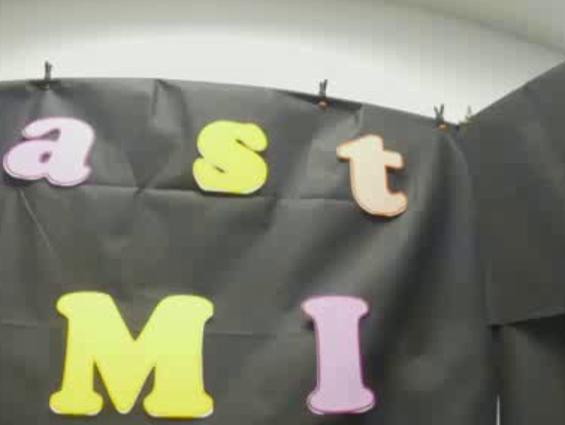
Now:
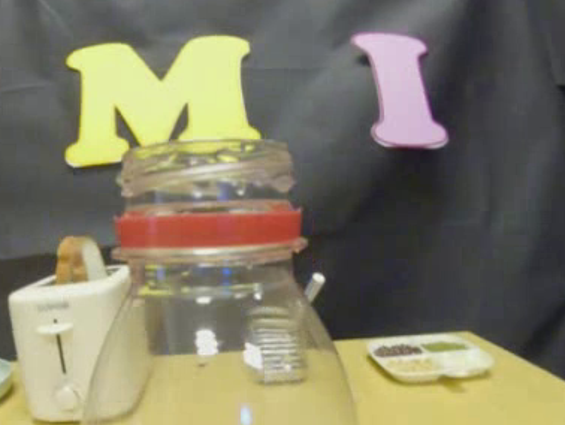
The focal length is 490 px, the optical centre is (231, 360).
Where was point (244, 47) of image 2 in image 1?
[208, 309]
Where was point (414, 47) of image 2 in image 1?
[357, 308]
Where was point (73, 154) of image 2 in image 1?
[56, 402]
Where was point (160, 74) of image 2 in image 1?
[134, 332]
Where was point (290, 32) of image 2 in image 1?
[251, 291]
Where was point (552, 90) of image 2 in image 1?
[483, 332]
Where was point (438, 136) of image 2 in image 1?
[366, 401]
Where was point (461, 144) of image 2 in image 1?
[387, 403]
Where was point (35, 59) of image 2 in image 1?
[30, 294]
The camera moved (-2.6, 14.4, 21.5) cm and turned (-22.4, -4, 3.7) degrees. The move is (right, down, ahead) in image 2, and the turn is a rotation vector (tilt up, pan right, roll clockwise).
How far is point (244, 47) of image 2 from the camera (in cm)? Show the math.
Same point in image 1: (208, 309)
Lens distortion: too large to triangulate
Depth ≈ 73.3 cm
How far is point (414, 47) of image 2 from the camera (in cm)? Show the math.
Same point in image 1: (357, 308)
Lens distortion: too large to triangulate
Depth ≈ 71.0 cm
